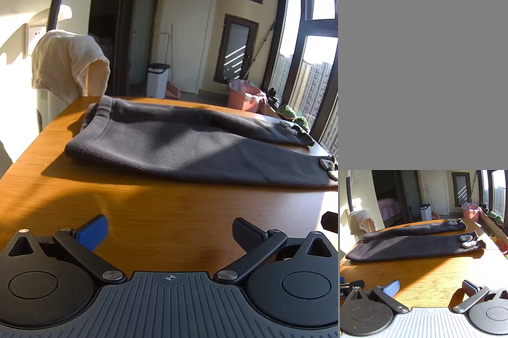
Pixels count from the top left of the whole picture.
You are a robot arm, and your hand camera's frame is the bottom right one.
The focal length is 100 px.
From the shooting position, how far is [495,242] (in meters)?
0.912

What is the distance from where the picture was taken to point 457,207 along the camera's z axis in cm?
223.2

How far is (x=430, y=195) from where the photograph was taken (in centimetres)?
214.1

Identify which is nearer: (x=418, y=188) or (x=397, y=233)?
(x=397, y=233)

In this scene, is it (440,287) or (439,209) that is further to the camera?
(439,209)

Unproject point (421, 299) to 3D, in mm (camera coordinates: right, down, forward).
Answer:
(-6, 74, 146)

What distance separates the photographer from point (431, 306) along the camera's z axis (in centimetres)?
13.1

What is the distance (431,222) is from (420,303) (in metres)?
0.362

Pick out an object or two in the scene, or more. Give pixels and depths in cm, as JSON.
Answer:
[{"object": "red planter", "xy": [500, 246], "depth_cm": 82.7}]

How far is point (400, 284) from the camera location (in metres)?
0.178

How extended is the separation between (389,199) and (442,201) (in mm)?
1325

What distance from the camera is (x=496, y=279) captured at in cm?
13.9

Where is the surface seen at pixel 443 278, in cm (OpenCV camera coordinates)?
(3.6, 4.5, 17.2)

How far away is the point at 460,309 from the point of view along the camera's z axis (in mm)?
53

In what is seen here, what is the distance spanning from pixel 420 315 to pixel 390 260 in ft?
0.713

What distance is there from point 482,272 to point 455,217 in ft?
7.342

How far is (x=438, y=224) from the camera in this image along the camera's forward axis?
0.362 meters

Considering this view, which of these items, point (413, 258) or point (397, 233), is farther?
point (397, 233)
